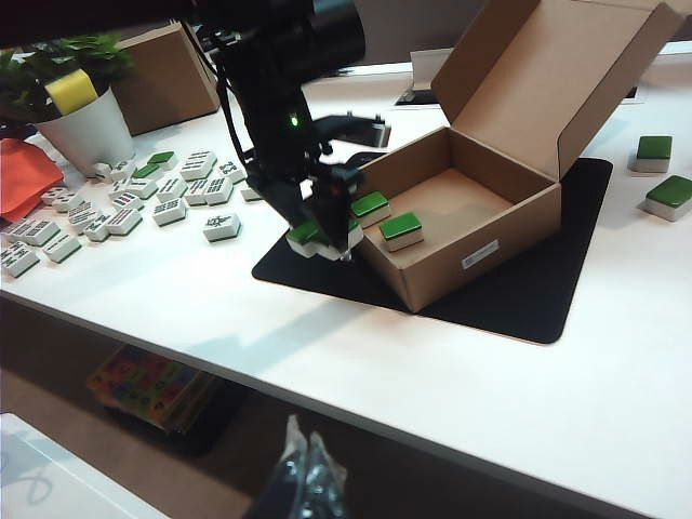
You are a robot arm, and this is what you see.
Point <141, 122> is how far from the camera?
About 108.9 cm.
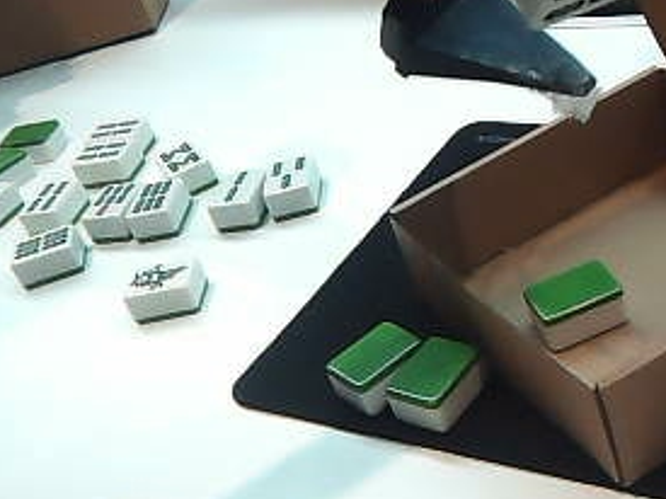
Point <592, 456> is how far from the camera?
About 47.8 cm.
